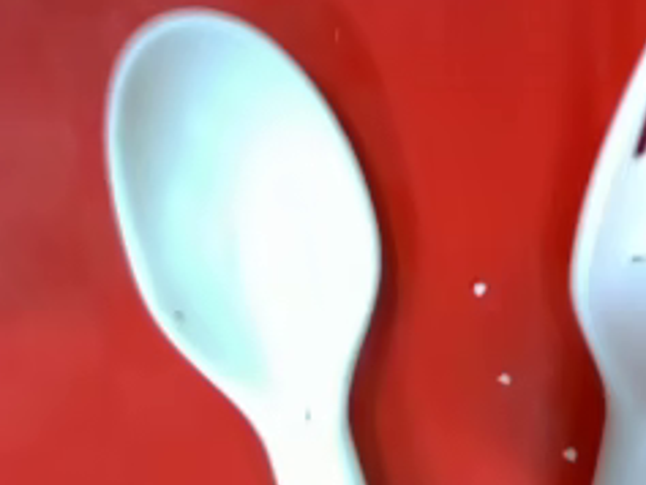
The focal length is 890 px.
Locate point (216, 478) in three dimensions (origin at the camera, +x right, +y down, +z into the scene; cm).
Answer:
(-1.6, 3.7, 13.9)

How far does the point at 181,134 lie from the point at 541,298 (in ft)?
0.182

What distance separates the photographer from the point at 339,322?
12.4 cm

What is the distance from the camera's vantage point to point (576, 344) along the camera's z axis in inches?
5.07

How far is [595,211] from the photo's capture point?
12.0cm

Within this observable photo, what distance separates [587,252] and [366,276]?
31 mm

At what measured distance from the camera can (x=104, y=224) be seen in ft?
0.422

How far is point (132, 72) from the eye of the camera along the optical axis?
4.76 inches

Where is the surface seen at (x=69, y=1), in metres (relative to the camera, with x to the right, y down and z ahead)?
(-0.033, -0.031, 0.120)

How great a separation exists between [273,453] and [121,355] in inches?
1.07

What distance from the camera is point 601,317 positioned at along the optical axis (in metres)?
0.124

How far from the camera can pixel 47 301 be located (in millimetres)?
133

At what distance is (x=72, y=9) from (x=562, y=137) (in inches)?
2.67

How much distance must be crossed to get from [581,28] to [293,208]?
4.5cm

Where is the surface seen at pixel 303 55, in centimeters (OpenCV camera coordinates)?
(-0.2, -2.5, 12.0)

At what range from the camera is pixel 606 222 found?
0.120 metres

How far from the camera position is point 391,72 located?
0.393 feet
